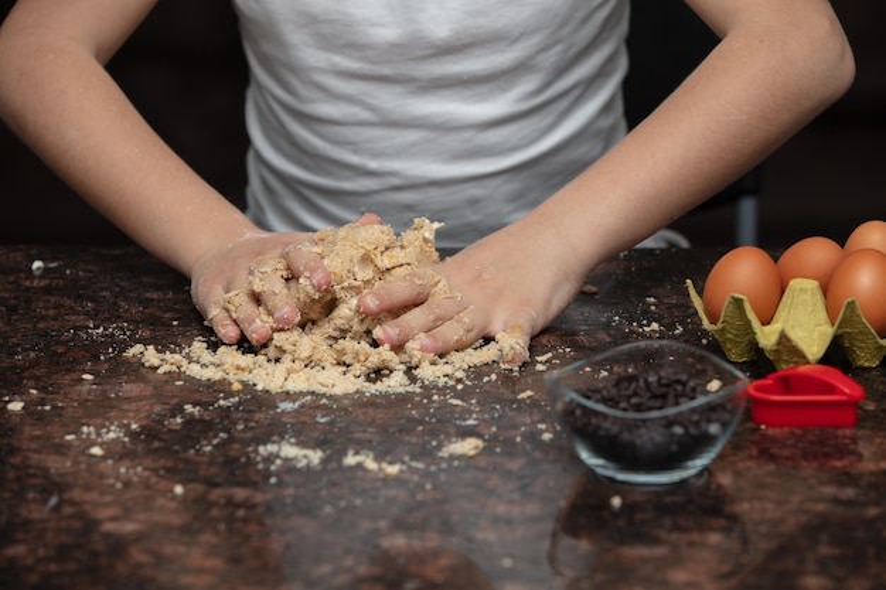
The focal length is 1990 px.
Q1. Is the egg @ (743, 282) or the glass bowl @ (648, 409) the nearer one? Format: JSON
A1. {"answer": "glass bowl"}

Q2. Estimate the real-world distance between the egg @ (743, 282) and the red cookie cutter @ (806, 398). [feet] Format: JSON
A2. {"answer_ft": 0.5}

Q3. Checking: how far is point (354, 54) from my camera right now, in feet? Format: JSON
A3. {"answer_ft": 5.1}

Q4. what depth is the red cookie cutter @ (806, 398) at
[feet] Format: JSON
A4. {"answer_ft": 3.7}

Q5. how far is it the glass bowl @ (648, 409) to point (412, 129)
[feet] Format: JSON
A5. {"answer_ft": 1.8}

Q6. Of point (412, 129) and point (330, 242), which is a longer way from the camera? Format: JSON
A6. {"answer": "point (412, 129)"}

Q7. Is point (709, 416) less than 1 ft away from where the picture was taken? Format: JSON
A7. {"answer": false}

